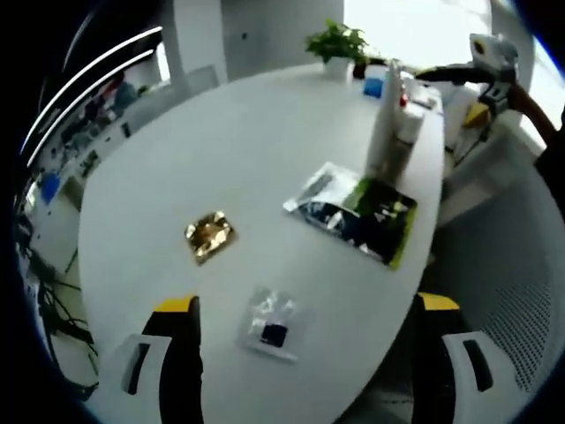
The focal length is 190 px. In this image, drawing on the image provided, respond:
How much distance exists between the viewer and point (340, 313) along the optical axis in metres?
0.163

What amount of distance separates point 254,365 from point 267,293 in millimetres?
77

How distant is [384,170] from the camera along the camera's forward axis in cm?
24.4

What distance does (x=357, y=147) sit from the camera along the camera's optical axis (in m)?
0.331

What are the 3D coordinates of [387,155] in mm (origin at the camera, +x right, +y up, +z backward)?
(117, 84, -226)

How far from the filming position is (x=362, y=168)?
0.291 meters

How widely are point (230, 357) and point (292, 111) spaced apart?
52.9cm

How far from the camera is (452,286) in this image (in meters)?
0.151

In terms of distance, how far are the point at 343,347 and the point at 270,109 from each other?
553 mm

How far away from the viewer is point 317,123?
398 mm

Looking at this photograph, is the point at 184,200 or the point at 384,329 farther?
the point at 184,200

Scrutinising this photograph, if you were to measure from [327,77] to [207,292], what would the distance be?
42.32 inches

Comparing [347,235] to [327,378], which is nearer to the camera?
[327,378]

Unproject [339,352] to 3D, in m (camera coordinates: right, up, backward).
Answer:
(0.036, -0.125, -0.140)

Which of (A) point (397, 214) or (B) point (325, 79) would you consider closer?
(A) point (397, 214)

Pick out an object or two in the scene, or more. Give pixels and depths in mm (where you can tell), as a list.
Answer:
- white table (238,141): 361 mm
- tube (385,124): 189 mm
- gold packet (209,235): 222 mm
- small clear sachet (273,323)
- black-and-green sachet pack (353,212): 233 mm

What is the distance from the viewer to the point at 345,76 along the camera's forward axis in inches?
30.90

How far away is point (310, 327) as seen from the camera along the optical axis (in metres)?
0.157
